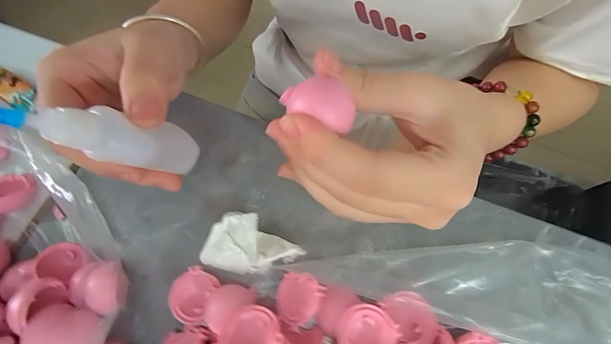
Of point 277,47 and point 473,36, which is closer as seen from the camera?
point 473,36

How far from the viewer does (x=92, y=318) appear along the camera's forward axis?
16.4 centimetres

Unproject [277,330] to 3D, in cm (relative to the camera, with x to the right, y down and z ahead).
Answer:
(-1.4, 8.1, 16.0)

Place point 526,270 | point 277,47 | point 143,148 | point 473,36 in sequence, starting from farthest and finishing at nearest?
point 277,47 → point 473,36 → point 526,270 → point 143,148

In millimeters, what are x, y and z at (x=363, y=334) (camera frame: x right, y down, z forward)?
(32, 90, 173)

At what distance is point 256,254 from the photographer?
19.6 cm

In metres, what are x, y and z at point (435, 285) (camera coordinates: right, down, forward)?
(0.079, 0.069, 0.190)

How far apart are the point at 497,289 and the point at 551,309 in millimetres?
25

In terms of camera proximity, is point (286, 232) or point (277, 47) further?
point (277, 47)

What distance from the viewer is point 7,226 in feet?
0.711

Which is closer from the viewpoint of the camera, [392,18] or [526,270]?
[526,270]

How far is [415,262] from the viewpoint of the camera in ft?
0.647

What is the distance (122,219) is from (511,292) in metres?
0.250

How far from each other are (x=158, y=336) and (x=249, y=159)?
0.127m

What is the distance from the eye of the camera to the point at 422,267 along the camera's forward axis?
0.195m

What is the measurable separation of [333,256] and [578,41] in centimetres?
22.7

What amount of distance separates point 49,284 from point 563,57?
374mm

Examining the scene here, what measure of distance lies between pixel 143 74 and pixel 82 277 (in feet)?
0.400

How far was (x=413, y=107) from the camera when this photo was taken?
0.481 feet

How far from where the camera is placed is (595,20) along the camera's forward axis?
0.650 feet

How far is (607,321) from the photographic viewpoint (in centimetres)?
15.7

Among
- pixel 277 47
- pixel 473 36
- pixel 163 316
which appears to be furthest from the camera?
pixel 277 47

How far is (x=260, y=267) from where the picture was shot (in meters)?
0.194
